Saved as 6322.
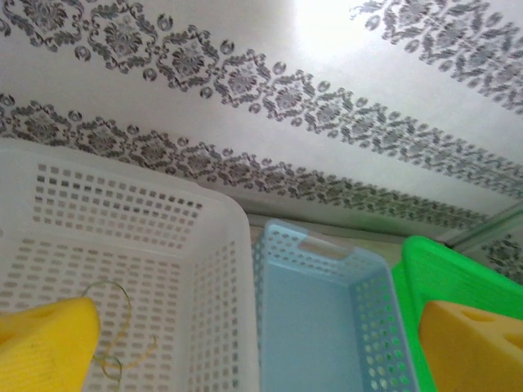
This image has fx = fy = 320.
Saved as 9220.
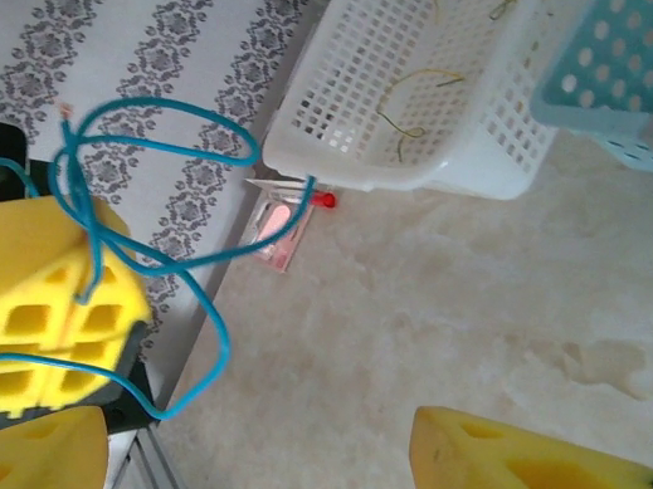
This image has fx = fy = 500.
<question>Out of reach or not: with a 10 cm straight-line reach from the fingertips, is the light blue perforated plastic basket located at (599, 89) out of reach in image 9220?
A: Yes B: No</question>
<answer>A</answer>
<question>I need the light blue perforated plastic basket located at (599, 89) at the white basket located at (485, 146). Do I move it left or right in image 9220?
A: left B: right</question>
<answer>A</answer>
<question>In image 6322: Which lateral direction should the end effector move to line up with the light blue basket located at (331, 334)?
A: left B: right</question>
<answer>B</answer>
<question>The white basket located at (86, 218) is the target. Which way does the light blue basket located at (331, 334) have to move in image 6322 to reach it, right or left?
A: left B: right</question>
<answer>A</answer>
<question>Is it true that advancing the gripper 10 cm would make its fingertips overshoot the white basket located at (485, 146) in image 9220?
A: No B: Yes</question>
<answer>A</answer>
